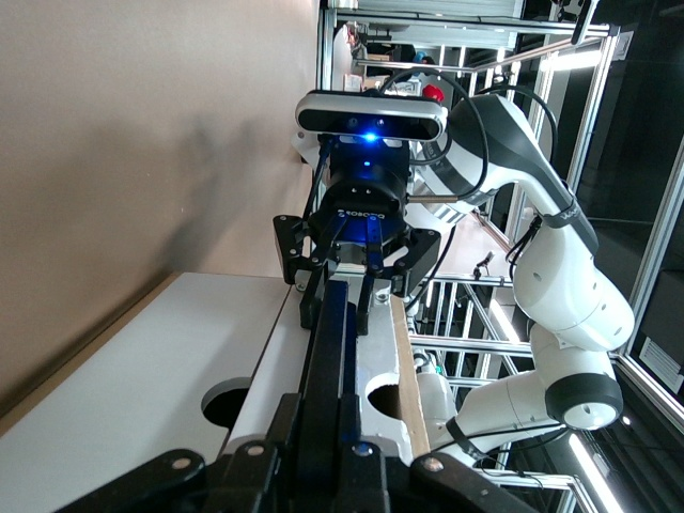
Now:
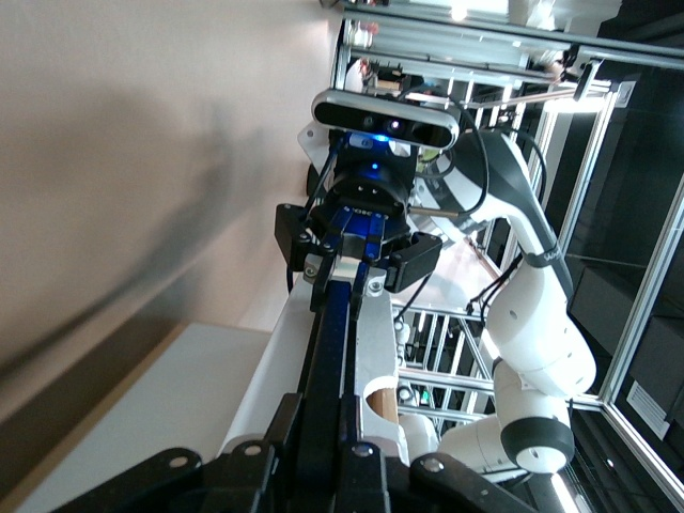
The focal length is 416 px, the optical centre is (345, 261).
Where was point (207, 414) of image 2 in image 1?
[203, 350]
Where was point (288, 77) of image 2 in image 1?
[271, 26]
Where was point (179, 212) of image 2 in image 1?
[159, 148]
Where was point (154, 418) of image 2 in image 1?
[145, 356]
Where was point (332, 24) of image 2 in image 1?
out of view
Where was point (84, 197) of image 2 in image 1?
[38, 101]
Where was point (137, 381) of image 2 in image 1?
[126, 324]
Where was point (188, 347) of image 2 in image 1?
[181, 293]
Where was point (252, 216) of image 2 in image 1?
[244, 172]
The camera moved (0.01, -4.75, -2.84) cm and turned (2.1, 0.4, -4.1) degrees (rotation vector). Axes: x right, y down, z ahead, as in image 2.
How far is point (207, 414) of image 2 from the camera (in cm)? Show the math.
Match in image 1: (203, 350)
Lens distortion: small
With the camera's turn undone = (203, 350) rotated by (-2.1, -0.4, 4.1) degrees = (192, 356)
Shift in y = 356 - 414 = -58 px
Pixels from centre = 356 - 261 = 95 px
Depth = (focal length × move down - pixels from centre × move ahead) / shift = (416 × (-4.75) - 95 × (-2.84)) / (-58) = (-1976 - (-269.8)) / (-58) = -1706.2 / (-58) = 29.4 cm
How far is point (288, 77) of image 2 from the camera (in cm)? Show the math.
Match in image 1: (271, 26)
Lens distortion: small
With the camera's turn undone = (271, 26) rotated by (-2.1, -0.4, 4.1) degrees = (286, 41)
Shift in y = 41 - 77 = -36 px
Pixels from centre = 41 - 261 = -220 px
Depth = (focal length × move down - pixels from centre × move ahead) / shift = (416 × (-4.75) - (-220) × (-2.84)) / (-36) = (-1976 - 624.8) / (-36) = -2600.8 / (-36) = 72.2 cm
